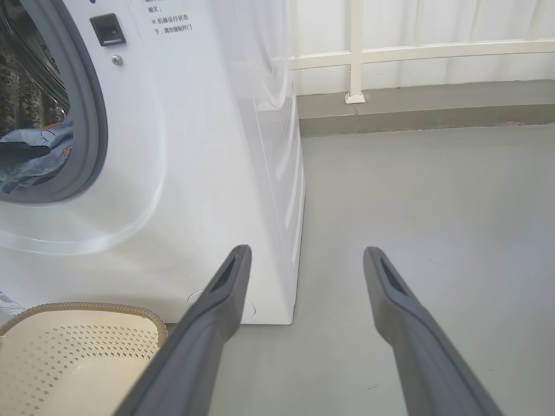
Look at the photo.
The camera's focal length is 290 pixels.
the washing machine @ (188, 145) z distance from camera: 26.2 centimetres
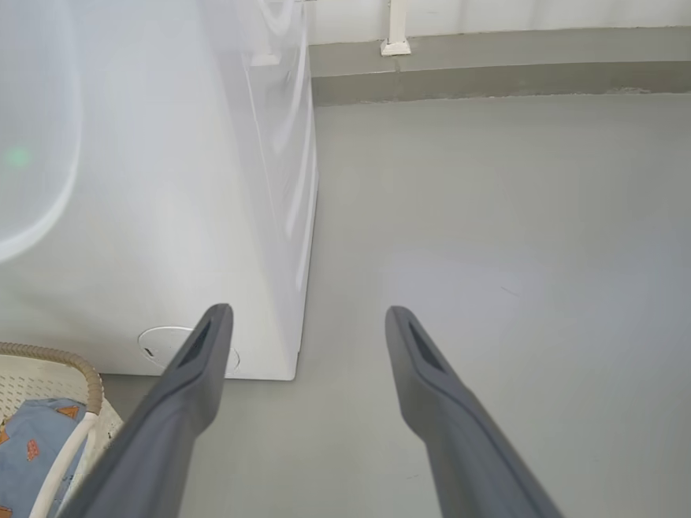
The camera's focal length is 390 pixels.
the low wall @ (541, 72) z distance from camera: 87.1 centimetres
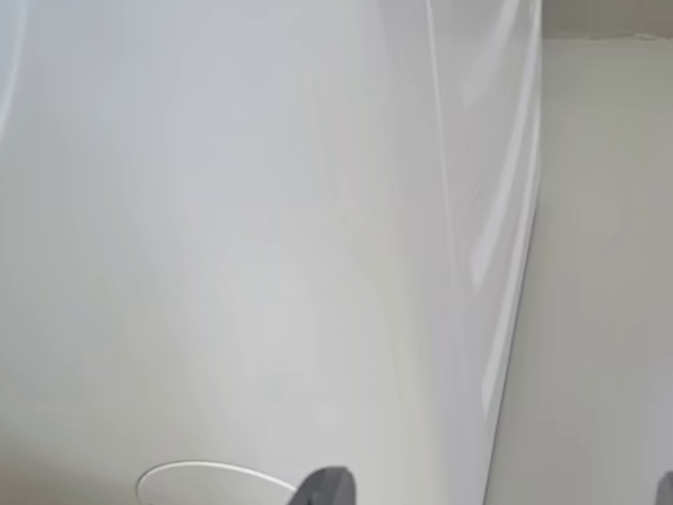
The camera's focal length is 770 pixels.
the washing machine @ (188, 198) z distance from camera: 24.2 centimetres
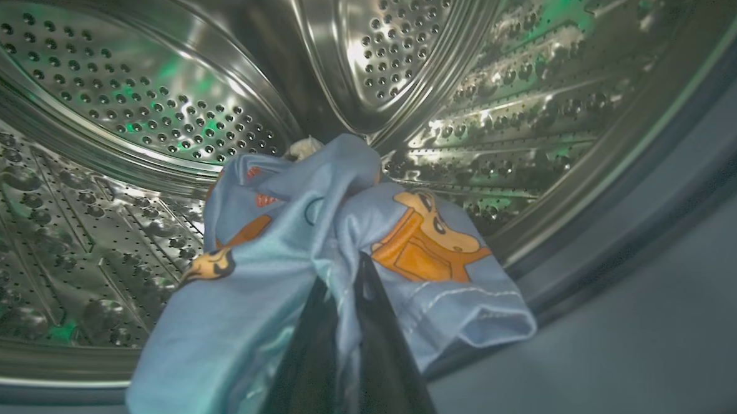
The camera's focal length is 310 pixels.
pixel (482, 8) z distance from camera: 28.6 centimetres
